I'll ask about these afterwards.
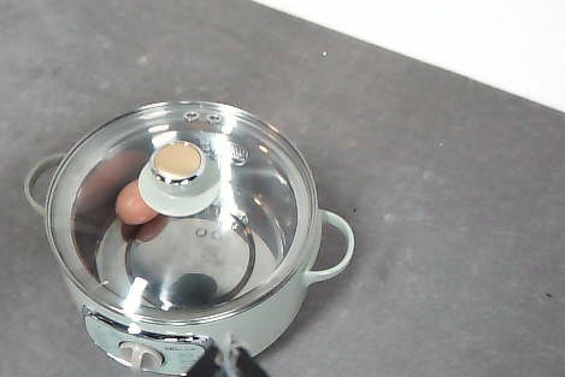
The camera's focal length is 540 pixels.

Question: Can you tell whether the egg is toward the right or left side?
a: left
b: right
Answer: a

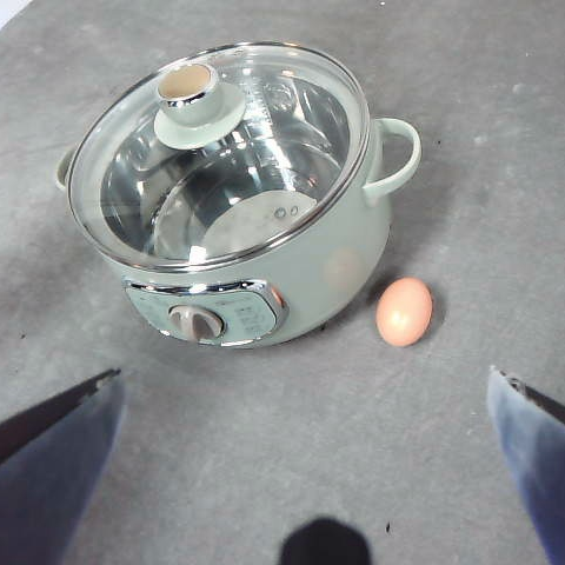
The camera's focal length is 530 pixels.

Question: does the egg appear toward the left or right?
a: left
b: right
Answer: b

